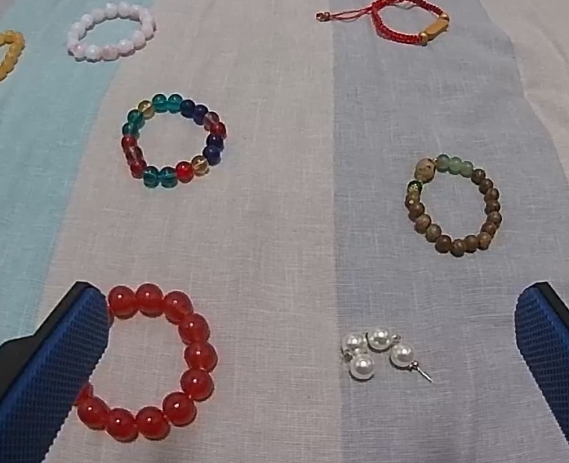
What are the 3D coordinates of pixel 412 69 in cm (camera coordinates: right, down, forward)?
(8.9, -11.1, 32.8)

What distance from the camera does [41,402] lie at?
80mm

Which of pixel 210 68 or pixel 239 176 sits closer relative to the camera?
pixel 239 176

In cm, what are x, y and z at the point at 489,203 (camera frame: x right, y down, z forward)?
(11.3, -1.3, 26.3)

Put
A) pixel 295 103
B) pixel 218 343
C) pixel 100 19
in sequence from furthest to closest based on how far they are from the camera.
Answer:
pixel 100 19, pixel 295 103, pixel 218 343

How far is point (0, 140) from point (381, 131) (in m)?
0.245

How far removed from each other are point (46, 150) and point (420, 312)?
0.233 meters

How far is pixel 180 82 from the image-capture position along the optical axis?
0.317 metres

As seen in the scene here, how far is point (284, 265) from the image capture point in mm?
247

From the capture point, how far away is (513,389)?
21.0 centimetres

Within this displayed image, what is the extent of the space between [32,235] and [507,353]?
25.0 cm

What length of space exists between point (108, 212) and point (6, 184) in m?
0.074

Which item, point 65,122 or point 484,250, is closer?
point 484,250

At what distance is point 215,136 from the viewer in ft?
0.932

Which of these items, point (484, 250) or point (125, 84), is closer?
point (484, 250)

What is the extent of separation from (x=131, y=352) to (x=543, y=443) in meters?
0.192

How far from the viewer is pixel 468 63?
13.20 inches

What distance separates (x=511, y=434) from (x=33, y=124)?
0.323 meters

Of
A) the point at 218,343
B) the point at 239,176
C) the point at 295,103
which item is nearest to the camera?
the point at 218,343

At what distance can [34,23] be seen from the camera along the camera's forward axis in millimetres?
362

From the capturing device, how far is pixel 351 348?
8.79 inches

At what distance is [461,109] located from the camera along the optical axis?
30.8 centimetres

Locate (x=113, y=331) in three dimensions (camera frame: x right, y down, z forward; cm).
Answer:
(-8.0, 4.9, 22.5)
